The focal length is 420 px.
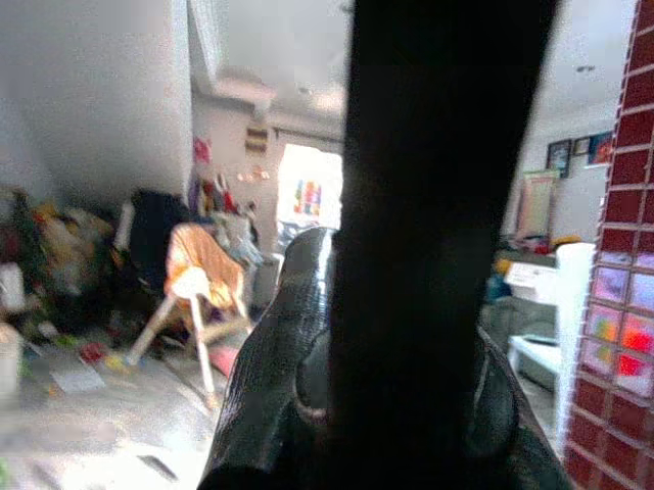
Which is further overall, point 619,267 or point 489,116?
point 619,267

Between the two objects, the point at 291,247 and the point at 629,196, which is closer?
the point at 291,247

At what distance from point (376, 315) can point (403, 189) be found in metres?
0.018

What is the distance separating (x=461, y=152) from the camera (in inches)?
2.07

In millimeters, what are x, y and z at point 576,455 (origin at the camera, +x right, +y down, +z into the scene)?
(313, 272, 530)

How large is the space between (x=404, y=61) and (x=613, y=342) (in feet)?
1.898

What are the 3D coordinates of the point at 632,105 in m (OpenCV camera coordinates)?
(0.390, -0.176, 0.541)

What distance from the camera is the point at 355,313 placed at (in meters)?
0.059

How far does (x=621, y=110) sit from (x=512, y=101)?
0.640 m

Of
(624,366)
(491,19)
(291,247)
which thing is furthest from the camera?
(624,366)

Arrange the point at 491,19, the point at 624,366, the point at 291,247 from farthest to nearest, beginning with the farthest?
the point at 624,366, the point at 291,247, the point at 491,19

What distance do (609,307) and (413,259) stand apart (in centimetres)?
57.6

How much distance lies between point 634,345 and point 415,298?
0.548 m

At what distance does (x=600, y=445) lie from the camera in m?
0.495

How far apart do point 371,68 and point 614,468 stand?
599 millimetres

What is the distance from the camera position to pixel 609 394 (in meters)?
0.493

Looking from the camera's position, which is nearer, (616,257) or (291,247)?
(291,247)

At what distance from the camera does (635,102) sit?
0.536m

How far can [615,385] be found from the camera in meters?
0.487

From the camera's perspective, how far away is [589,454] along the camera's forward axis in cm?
50.9

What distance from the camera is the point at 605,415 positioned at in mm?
494

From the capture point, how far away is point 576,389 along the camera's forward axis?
0.543 m

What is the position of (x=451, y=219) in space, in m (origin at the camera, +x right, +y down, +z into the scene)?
(0.016, -0.003, 0.054)
